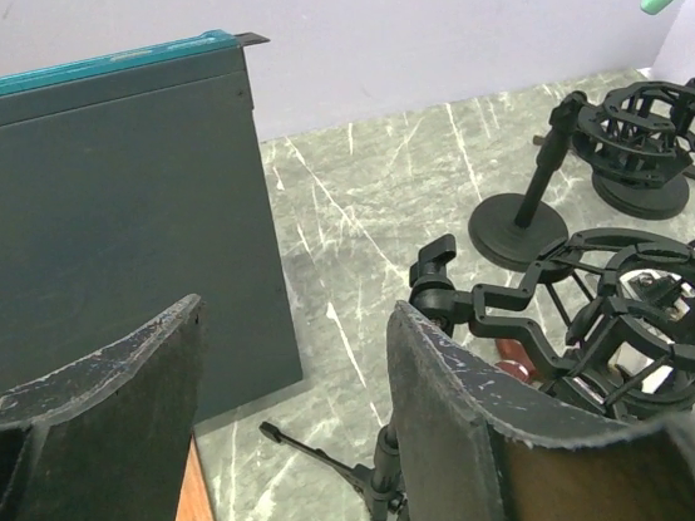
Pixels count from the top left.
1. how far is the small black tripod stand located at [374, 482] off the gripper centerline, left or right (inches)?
1.7 in to the right
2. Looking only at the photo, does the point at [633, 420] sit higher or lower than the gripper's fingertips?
lower
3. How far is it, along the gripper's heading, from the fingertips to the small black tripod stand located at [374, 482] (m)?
0.025 m
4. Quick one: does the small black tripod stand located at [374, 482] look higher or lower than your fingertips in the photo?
lower
